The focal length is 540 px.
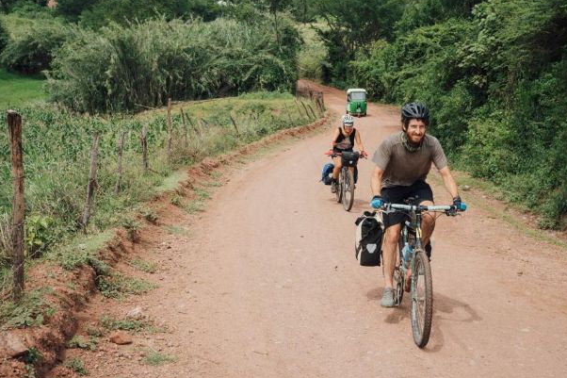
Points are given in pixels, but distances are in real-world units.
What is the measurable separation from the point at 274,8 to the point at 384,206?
42454mm

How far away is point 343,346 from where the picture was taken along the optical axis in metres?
5.52

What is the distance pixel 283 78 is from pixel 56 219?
35.1m

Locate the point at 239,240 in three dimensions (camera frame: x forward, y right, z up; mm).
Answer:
(9356, -755, -894)

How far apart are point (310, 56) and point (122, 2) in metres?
21.1

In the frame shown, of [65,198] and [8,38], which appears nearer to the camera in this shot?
[65,198]

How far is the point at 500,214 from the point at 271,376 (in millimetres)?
8197

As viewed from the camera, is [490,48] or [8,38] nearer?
[490,48]

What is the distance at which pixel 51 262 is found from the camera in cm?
656

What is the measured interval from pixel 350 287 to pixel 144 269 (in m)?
2.98

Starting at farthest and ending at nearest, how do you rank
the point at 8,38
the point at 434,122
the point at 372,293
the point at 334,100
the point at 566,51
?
the point at 8,38
the point at 334,100
the point at 434,122
the point at 566,51
the point at 372,293

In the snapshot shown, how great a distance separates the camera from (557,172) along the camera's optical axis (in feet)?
37.3

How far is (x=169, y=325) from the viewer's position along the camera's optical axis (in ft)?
20.0

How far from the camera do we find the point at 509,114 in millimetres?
14701

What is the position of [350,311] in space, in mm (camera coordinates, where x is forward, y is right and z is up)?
(6336, 791, -1437)

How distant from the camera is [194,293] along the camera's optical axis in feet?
23.2

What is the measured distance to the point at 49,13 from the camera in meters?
80.0

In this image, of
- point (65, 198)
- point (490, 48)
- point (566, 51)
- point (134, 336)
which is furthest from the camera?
point (490, 48)

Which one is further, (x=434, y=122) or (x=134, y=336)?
(x=434, y=122)

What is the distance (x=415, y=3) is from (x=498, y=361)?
129ft

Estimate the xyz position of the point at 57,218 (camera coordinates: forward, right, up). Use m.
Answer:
(7.97, -3.29, -0.42)

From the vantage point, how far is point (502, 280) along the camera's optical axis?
747 cm

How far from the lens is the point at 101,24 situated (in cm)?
5675
